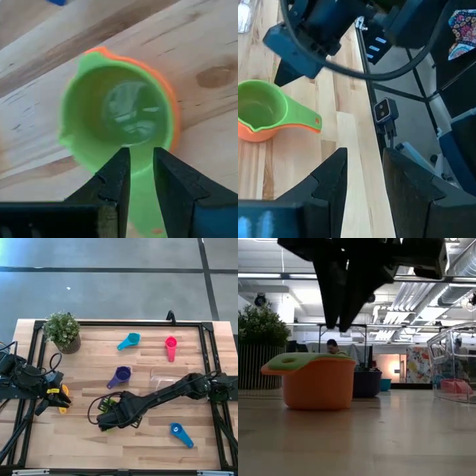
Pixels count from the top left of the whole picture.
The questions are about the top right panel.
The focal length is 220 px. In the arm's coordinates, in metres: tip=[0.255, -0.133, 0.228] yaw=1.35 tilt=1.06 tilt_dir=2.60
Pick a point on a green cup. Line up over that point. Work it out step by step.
Green cup: at (256, 106)
Spot straight below the gripper: (266, 230)
Offset right in the picture ≈ -0.058 m
Offset up in the picture ≈ 0.173 m
Picture right, in the arm's axes = (cos(yaw), sin(yaw)) = (cos(1.35), sin(1.35)) = (0.219, 0.976)
Picture up, in the arm's axes = (-sin(yaw), cos(yaw)) = (-0.976, 0.219)
Move = offset right × picture right + offset up × picture up = -0.058 × (0.219, 0.976) + 0.173 × (-0.976, 0.219) = (-0.182, -0.019) m
New position = tip + move = (0.255, -0.133) + (-0.182, -0.019) = (0.073, -0.152) m
Distance to move = √((-0.182)² + (-0.019)²) = 0.183 m
Lined up before moving (within 0.02 m)? 0.183 ≥ 0.02, so no
